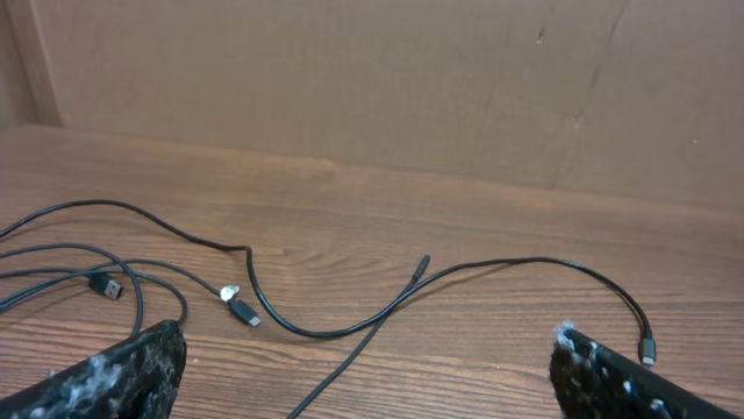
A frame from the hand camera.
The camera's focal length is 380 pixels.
**Question:** remaining fingertip advance to the small plug located at [101, 281]?
**Answer:** 18.5 centimetres ahead.

**Question:** Quick one: is the small plug located at [101, 281] leftward of the tool tip?
**Answer:** Yes.

